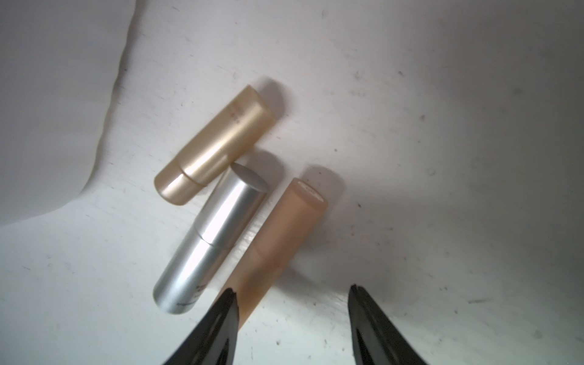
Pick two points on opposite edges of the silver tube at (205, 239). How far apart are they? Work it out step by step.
Physical span ≈ 2.1 cm
Edge pixels: (189, 229), (228, 253)
Span in pixels = √((228 - 189)² + (253 - 229)²) = 46 px
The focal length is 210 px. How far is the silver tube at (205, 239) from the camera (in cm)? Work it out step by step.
Distance from the camera = focal length · physical span / span in pixels = 210 · 2.1 / 46 = 9.6 cm
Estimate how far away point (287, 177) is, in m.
0.107
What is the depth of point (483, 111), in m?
0.095
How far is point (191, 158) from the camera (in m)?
0.094
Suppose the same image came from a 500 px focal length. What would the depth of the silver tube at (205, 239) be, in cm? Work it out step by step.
Distance from the camera = focal length · physical span / span in pixels = 500 · 2.1 / 46 = 22.8 cm
